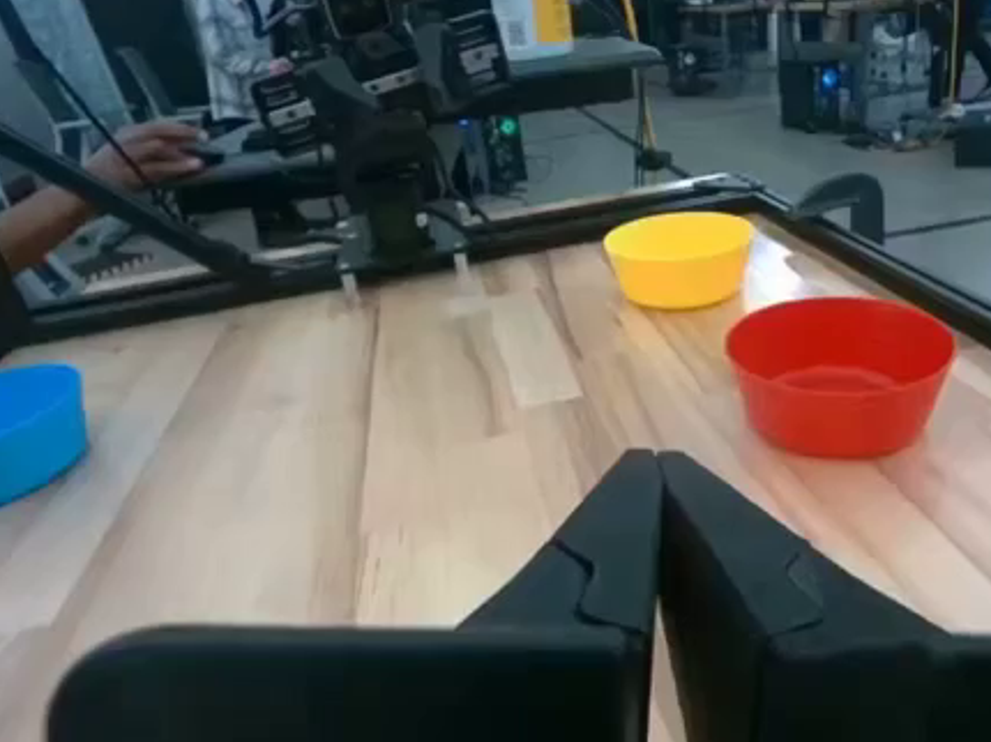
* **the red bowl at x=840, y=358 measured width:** 0.10 m
